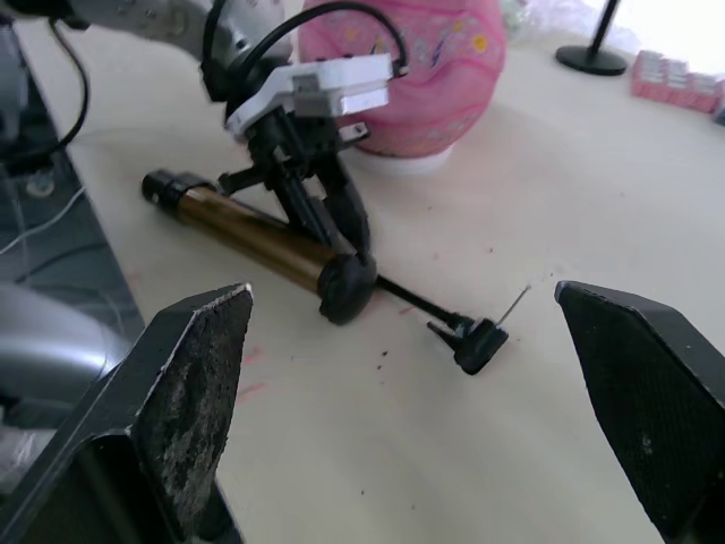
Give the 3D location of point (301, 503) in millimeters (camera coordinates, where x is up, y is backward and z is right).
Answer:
(-97, -185, -25)

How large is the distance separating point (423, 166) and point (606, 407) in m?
0.321

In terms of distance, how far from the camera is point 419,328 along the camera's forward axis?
10.16 inches

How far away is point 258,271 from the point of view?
0.283 metres

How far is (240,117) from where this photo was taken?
0.263 meters

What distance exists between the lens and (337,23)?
1.116ft

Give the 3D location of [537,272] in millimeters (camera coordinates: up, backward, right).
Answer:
(-1, -293, 115)

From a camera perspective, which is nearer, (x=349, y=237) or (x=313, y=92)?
(x=313, y=92)

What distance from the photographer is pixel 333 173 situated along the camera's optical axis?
0.295 m

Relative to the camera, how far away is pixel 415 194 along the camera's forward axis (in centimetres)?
35.6

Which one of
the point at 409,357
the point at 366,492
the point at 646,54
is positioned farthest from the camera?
the point at 646,54

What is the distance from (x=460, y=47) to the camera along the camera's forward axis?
31.4cm

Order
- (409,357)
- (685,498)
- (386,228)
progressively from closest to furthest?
(685,498) < (409,357) < (386,228)

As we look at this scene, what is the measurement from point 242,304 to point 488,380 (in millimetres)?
172

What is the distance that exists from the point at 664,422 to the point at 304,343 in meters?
0.193

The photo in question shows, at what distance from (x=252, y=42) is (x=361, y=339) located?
0.596 feet

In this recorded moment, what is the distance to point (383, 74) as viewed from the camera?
23.0 cm

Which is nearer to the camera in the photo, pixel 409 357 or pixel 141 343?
pixel 141 343

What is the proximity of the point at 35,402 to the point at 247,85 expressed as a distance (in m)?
0.326

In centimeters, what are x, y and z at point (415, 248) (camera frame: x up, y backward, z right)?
(1.5, -30.2, 3.5)

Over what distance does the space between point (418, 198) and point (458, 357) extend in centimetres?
15.5

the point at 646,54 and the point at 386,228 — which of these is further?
the point at 646,54

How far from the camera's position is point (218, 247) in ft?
0.966
